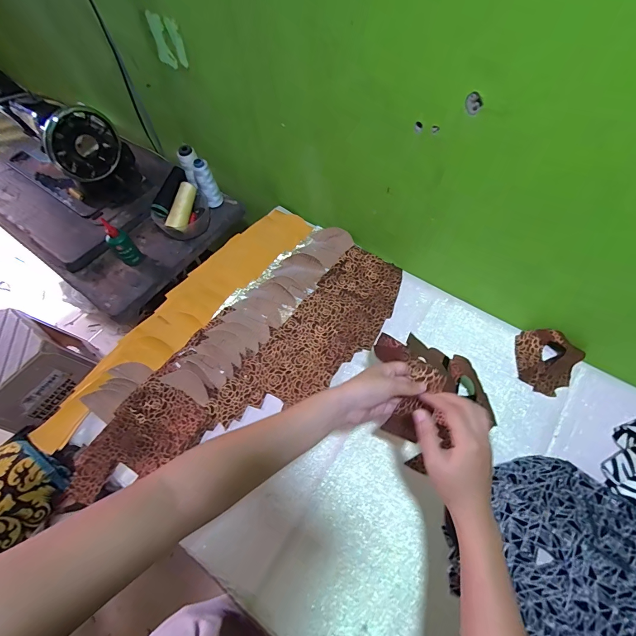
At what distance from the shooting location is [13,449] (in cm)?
94.4

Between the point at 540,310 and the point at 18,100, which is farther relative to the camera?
the point at 18,100

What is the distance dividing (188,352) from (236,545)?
320 millimetres

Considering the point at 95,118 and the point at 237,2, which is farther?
the point at 95,118

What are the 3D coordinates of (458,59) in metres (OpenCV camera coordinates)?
(0.160, -0.296, 0.386)

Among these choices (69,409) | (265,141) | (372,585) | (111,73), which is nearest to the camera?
(372,585)

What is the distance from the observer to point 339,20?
0.43 metres

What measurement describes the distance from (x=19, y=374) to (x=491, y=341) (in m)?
1.29

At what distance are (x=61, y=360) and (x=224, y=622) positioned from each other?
3.287 feet

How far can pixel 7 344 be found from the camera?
3.603 ft

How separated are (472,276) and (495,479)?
0.33 meters

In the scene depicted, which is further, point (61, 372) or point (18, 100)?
point (61, 372)

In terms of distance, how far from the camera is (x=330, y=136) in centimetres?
57.1

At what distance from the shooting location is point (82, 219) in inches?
32.61

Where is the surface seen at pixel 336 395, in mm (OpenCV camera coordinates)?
(21, 89, 389)

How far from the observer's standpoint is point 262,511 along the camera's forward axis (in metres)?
0.51

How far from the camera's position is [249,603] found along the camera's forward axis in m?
0.45

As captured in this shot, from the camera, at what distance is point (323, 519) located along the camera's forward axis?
19.49 inches

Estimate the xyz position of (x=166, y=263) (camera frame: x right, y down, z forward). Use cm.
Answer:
(-33.7, -12.2, 75.1)

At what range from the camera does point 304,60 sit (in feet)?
1.62

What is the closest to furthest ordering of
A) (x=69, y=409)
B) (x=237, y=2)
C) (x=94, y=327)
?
(x=237, y=2) < (x=69, y=409) < (x=94, y=327)

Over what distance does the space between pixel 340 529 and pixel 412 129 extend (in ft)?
1.90

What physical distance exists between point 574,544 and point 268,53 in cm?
82.1
